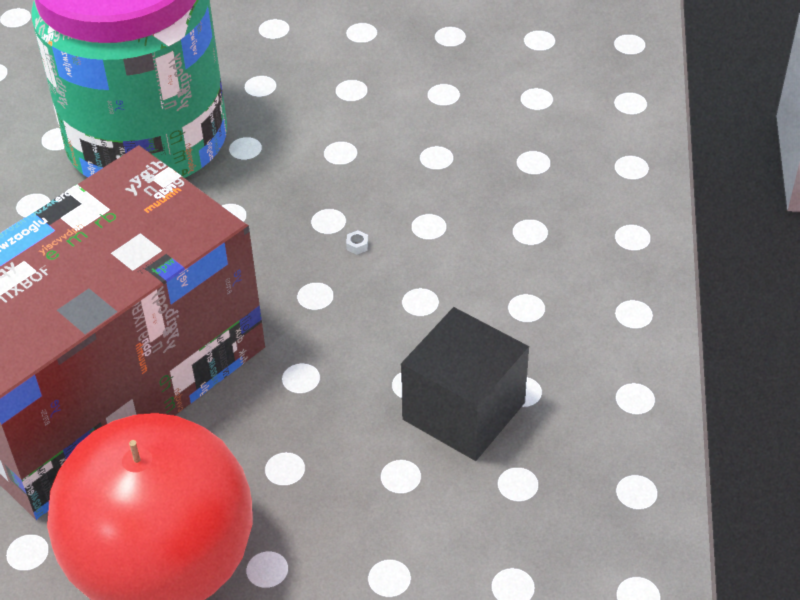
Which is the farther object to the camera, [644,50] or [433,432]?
[644,50]

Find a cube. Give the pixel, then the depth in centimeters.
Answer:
(464, 383), 58.6 centimeters

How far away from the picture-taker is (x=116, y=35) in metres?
0.645

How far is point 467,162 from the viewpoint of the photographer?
2.382 feet

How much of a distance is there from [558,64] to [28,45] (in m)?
0.283

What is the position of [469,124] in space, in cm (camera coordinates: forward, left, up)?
(74.5, -3.5, 8.8)

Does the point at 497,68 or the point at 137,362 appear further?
the point at 497,68

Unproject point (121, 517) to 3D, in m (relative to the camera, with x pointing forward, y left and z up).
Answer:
(0.515, 0.097, -0.076)

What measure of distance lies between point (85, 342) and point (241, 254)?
0.078m

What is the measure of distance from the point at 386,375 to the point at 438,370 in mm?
51

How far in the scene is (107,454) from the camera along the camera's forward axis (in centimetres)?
52.9

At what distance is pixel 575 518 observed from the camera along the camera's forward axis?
587 millimetres

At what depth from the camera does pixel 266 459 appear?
60.9 cm

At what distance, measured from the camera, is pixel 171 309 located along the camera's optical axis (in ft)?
1.914

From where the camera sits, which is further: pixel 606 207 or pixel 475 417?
pixel 606 207

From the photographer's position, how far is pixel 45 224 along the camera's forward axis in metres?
0.593

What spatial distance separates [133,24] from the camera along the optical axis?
643mm

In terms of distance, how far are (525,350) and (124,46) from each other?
22.3 cm
